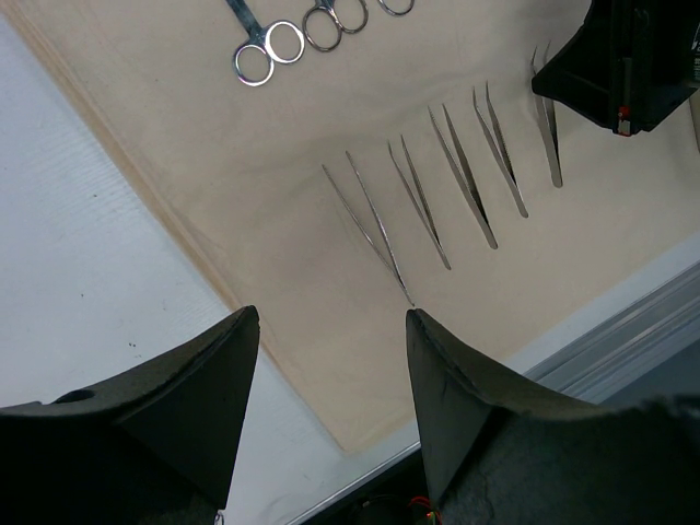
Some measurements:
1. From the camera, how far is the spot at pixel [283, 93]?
Approx. 30.5 centimeters.
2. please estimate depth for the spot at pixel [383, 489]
Approx. 41.5 centimeters.
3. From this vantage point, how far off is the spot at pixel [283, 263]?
Approx. 33.8 centimeters.
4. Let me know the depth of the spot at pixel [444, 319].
Approx. 38.5 centimeters.
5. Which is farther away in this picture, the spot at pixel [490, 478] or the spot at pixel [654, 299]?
The spot at pixel [654, 299].
